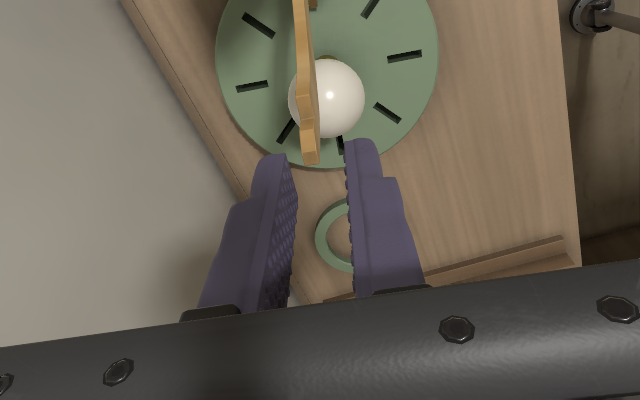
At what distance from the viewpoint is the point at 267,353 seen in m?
0.06

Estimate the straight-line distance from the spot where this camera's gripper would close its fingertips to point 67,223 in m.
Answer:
0.17

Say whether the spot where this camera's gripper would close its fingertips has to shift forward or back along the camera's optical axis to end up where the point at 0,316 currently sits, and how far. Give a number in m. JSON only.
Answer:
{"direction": "forward", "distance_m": 0.035}

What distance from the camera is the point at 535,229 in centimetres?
48.9

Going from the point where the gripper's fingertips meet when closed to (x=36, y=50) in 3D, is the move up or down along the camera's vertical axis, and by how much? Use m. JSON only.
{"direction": "up", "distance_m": 0.081}

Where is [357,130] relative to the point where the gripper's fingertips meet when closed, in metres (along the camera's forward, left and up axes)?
(0.235, -0.034, 0.053)

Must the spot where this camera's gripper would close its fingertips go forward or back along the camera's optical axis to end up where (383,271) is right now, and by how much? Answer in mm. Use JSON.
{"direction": "back", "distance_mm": 65}

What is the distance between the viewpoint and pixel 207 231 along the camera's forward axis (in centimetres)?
38.6

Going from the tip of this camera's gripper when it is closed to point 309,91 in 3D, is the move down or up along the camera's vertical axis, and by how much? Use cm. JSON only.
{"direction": "up", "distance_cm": 3.3}

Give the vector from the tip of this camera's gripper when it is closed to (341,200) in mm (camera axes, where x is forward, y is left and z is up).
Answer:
(315, -24, -11)

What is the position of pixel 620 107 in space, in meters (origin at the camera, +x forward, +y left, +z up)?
(1.150, -0.821, 0.253)

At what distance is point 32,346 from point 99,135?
0.25 meters

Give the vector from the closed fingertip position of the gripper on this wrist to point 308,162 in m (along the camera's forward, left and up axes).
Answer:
(0.010, 0.004, 0.004)

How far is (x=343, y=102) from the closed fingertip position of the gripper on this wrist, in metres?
0.14

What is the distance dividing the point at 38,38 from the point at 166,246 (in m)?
0.16

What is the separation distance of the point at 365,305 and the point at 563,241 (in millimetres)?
503

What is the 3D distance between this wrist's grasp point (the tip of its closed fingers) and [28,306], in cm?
16.0

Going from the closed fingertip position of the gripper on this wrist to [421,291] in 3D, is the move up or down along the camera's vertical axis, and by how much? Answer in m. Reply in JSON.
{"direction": "down", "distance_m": 0.025}

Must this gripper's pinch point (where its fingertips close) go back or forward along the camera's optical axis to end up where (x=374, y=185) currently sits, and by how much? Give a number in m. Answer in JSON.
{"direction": "back", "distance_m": 0.037}

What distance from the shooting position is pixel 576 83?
3.663 feet
